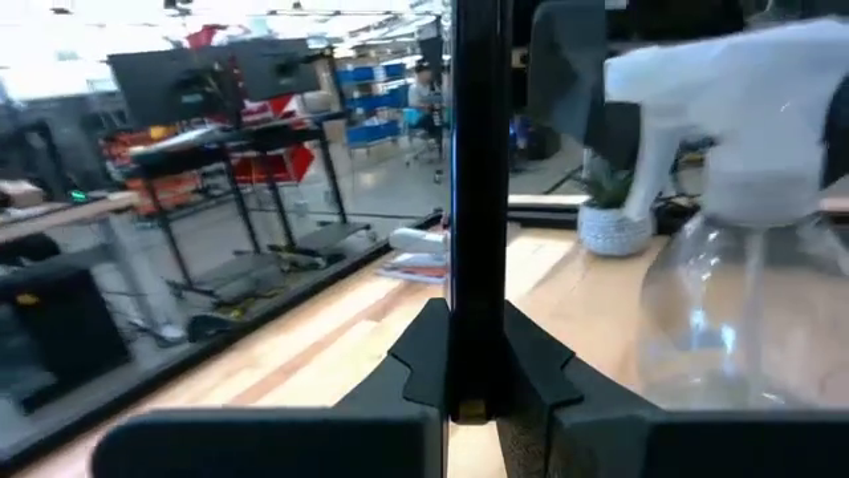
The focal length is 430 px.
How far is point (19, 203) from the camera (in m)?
2.20
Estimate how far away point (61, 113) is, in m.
3.15
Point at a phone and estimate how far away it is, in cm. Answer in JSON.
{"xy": [479, 199], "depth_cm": 8.2}
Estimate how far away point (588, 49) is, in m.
0.19
